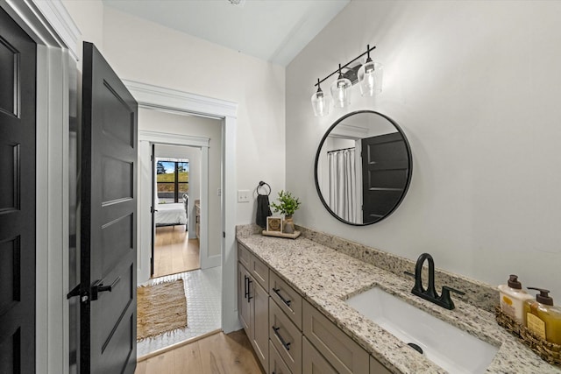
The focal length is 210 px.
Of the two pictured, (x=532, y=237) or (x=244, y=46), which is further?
(x=244, y=46)

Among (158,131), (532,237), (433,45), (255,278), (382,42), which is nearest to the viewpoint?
(532,237)

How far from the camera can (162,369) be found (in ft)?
5.20

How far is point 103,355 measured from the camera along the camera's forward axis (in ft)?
3.40

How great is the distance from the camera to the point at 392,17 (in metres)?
1.24

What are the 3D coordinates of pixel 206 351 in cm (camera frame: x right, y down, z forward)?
(-63, 140, 175)

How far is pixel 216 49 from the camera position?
1962mm

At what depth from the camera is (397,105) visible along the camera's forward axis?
121cm

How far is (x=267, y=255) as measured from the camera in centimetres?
150

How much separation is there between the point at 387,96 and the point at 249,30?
133 centimetres

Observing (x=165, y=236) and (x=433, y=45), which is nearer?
(x=433, y=45)

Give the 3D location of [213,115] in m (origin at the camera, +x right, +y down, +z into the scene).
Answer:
(-0.63, -0.67, 1.94)

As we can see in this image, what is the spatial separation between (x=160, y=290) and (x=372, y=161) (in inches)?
117

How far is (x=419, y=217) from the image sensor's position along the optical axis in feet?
3.65

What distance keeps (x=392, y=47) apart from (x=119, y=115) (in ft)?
5.57

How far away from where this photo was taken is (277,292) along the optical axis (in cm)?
125

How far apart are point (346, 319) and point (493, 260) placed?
665mm

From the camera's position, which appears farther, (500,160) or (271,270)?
(271,270)

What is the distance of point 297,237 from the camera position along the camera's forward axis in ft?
6.46

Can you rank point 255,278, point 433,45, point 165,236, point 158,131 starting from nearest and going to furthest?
1. point 433,45
2. point 255,278
3. point 158,131
4. point 165,236

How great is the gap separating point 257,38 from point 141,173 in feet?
7.71

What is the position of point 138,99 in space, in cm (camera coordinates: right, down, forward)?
(-112, -69, 163)

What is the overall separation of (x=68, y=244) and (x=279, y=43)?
214cm
